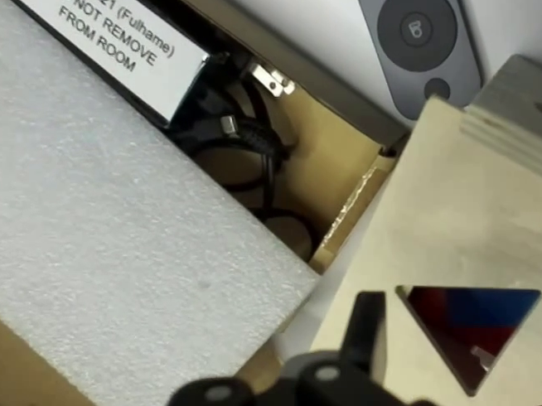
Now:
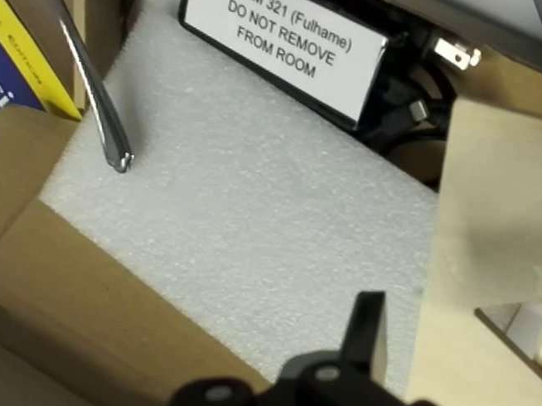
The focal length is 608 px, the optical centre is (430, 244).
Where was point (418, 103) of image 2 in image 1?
[229, 117]
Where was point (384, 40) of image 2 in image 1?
[205, 55]
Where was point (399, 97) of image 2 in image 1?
[214, 106]
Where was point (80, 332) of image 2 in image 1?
out of view
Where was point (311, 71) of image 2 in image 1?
[130, 66]
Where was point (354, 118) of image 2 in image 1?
[167, 117]
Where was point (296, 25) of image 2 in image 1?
[122, 20]
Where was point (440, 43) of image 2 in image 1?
[258, 69]
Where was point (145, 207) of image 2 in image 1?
out of view
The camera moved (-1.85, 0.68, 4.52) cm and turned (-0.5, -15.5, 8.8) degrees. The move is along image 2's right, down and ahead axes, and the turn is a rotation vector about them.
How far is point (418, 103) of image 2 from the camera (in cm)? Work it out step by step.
Same point in image 1: (229, 117)
Lens distortion: small
Without the rotation = (229, 117) rotated by (0.5, 15.5, -8.8) degrees = (383, 137)
Parallax in x = 383 - 418 = -35 px
Pixels from centre = 383 - 430 = -47 px
Depth = (focal length * move right - pixels from centre * move ahead) / parallax = (608 * (-1.85) - (-47) * 4.52) / (-35) = (-1124.8 - (-212.44)) / (-35) = -912.36 / (-35) = 26.1 cm
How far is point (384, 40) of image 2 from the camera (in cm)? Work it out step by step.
Same point in image 1: (205, 55)
Lens distortion: small
Without the rotation = (205, 55) rotated by (0.5, 15.5, -8.8) degrees = (354, 84)
Parallax in y = 84 - 40 = 44 px
Pixels from centre = 84 - 244 = -160 px
Depth = (focal length * move down - pixels from centre * move ahead) / parallax = (608 * 0.68 - (-160) * 4.52) / 44 = (413.44 - (-723.2)) / 44 = 1136.64 / 44 = 25.8 cm
